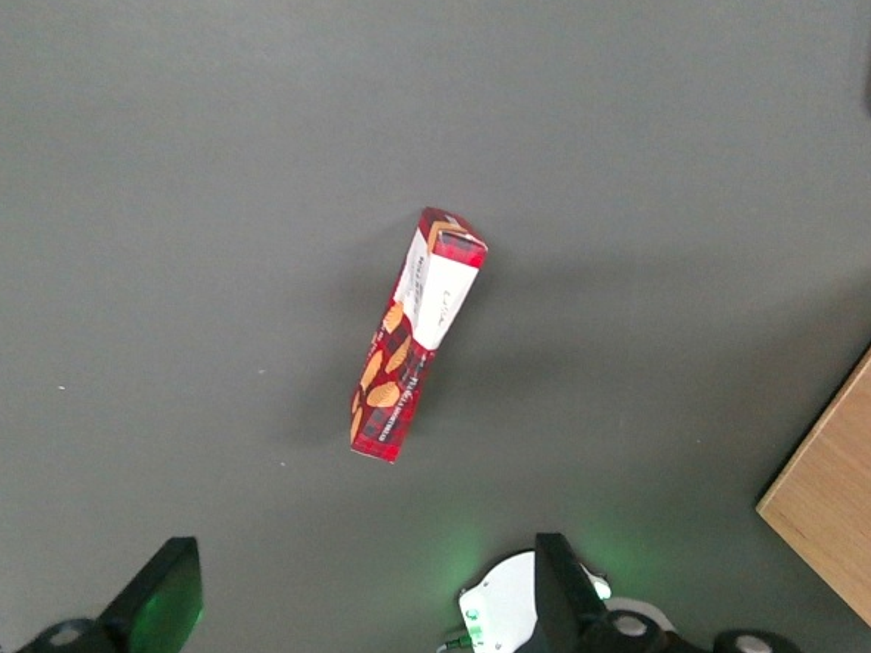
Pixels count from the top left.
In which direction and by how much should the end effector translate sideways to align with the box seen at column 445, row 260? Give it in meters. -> 0.045 meters right
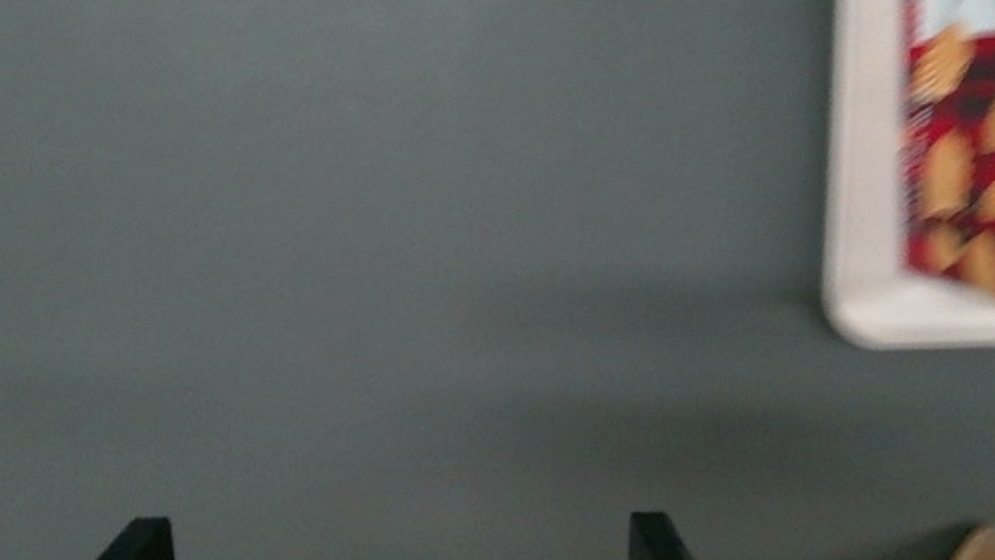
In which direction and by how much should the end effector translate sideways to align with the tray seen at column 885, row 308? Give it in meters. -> 0.258 meters right
